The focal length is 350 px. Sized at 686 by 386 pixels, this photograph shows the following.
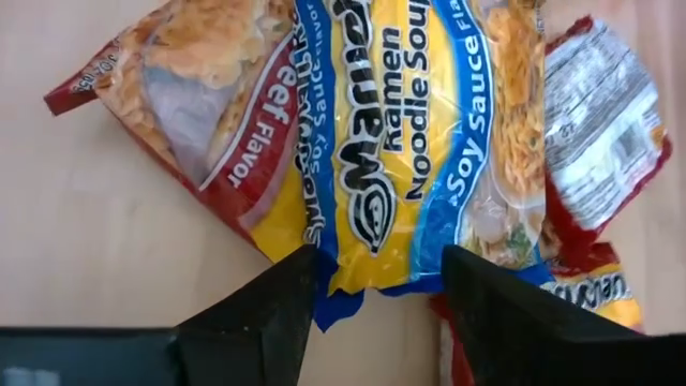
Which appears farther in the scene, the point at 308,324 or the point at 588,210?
the point at 588,210

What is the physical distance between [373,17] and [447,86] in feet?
0.101

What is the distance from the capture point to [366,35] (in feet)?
0.329

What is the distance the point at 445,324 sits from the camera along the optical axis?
0.562 ft

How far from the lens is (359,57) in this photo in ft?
0.328

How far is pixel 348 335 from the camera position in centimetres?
15.2

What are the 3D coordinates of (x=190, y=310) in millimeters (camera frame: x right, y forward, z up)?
(-59, 130, -43)

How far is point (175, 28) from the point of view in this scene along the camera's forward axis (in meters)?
0.109

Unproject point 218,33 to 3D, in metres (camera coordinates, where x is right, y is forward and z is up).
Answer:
(-0.041, 0.112, 0.053)

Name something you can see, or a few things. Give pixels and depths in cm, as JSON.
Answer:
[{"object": "red beef packet", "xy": [204, 118], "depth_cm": 10.7}, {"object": "blue-and-yellow soy sauce packet", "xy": [413, 139], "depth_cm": 10.3}]

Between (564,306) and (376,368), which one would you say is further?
(376,368)

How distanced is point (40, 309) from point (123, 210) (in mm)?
40

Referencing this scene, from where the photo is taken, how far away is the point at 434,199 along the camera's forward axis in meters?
0.107

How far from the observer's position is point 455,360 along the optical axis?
0.165 metres

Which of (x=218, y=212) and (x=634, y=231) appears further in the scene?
(x=634, y=231)

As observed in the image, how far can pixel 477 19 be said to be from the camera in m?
0.117

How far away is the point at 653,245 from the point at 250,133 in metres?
0.294
